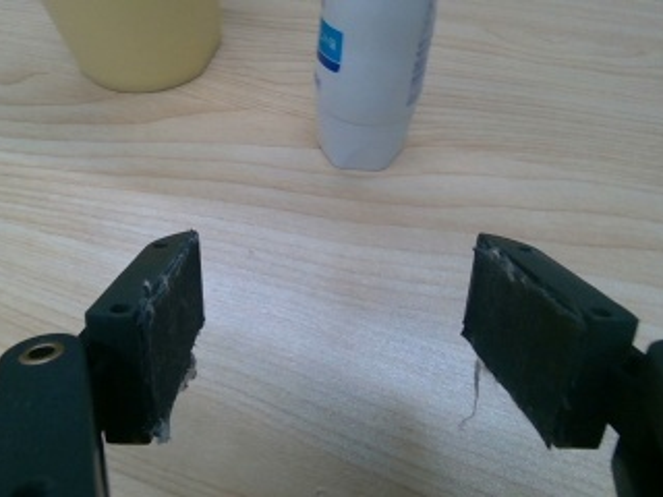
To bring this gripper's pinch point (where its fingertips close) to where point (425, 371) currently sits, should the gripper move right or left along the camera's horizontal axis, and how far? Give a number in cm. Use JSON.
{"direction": "right", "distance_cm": 2.8}

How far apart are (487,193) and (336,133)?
0.062 meters

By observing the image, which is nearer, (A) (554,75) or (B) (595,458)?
(B) (595,458)

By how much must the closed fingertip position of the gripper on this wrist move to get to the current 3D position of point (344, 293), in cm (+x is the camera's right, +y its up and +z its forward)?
(0.4, -0.8, 3.7)

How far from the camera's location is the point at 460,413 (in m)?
0.131

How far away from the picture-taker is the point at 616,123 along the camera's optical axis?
0.202 metres

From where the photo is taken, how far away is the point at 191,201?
0.556ft

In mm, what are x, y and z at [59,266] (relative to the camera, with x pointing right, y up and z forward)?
(-96, -6, 151)

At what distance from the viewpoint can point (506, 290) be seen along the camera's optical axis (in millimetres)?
89

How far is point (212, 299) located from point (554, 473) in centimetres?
11.0

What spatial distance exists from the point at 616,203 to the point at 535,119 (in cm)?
5.0

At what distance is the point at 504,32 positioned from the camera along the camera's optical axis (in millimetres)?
241

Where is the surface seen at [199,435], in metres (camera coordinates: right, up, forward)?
(-0.037, -0.053, 0.123)

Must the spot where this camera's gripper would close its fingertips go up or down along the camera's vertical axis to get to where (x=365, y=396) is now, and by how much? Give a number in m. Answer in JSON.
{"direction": "down", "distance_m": 0.037}

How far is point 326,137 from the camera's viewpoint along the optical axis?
0.172 metres

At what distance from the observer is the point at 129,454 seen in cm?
12.0

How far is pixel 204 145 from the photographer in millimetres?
186

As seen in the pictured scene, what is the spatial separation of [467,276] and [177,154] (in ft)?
0.404

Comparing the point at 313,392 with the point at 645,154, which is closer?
the point at 313,392

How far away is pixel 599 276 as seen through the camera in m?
0.158

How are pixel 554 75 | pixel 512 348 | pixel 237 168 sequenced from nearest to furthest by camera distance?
pixel 512 348, pixel 237 168, pixel 554 75

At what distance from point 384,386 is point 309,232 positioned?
0.059 m

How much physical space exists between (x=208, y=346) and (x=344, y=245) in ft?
0.191

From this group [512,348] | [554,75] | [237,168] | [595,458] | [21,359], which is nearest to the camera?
[21,359]

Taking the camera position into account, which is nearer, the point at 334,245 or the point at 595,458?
the point at 595,458

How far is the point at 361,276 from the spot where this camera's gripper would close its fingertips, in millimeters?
43

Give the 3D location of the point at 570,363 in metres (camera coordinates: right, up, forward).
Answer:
(0.037, -0.018, 0.072)
